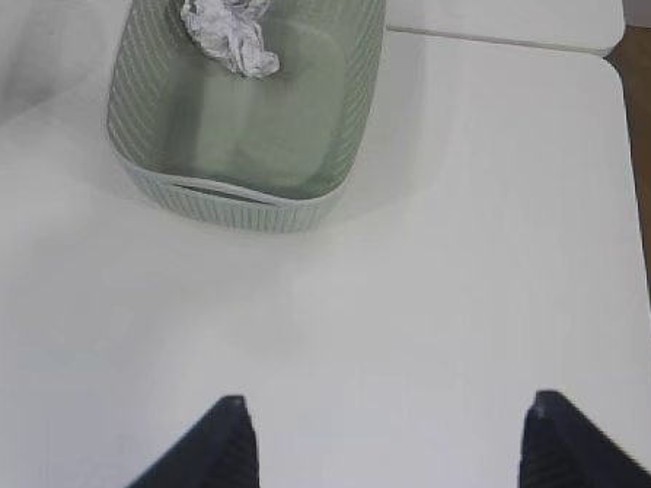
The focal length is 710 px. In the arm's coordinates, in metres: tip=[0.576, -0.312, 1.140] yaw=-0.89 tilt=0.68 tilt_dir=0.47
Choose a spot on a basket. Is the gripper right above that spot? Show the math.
Basket: pixel (159, 133)
Going straight down, the gripper lands at: (282, 432)
Offset right in the picture ≈ -0.090 m
Offset up in the picture ≈ 0.203 m
Picture right, in the arm's axes = (cos(yaw), sin(yaw)) = (cos(-0.89), sin(-0.89)) = (0.629, -0.777)
Picture up, in the arm's axes = (-sin(yaw), cos(yaw)) = (0.777, 0.629)
Move = offset right * picture right + offset up * picture up = -0.090 * (0.629, -0.777) + 0.203 * (0.777, 0.629) = (0.101, 0.198) m
Target = tip + move = (0.576, -0.312) + (0.101, 0.198) = (0.677, -0.114) m
Distance to move = sqrt(0.101^2 + 0.198^2) = 0.222 m
Lined up (within 0.02 m)? 0.222 >= 0.02, so no
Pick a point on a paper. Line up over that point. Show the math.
Paper: pixel (229, 18)
Going straight down, the gripper lands at: (282, 432)
Offset right in the picture ≈ -0.045 m
Offset up in the picture ≈ 0.275 m
Picture right, in the arm's axes = (cos(yaw), sin(yaw)) = (cos(-0.89), sin(-0.89)) = (0.629, -0.777)
Picture up, in the arm's axes = (-sin(yaw), cos(yaw)) = (0.777, 0.629)
Move = offset right * picture right + offset up * picture up = -0.045 * (0.629, -0.777) + 0.275 * (0.777, 0.629) = (0.185, 0.208) m
Target = tip + move = (0.576, -0.312) + (0.185, 0.208) = (0.761, -0.104) m
Distance to move = sqrt(0.185^2 + 0.208^2) = 0.278 m
Already lined up (within 0.02 m)? 0.278 >= 0.02, so no
